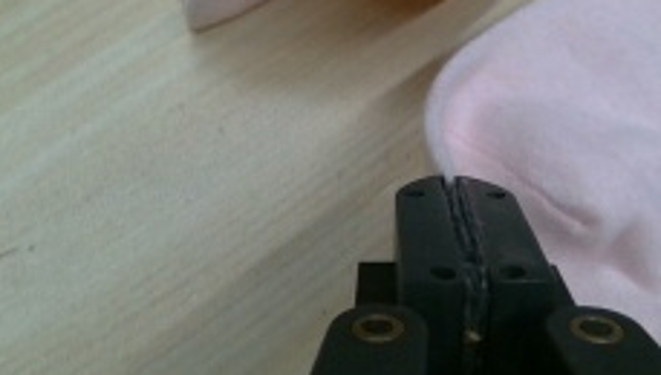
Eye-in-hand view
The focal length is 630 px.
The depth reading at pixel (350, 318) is 0.073 m.
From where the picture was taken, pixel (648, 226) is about 0.101 m away.
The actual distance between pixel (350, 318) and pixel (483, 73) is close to 0.063 m.
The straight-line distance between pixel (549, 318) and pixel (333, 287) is 0.063 m.
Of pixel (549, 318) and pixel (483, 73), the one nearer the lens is pixel (549, 318).
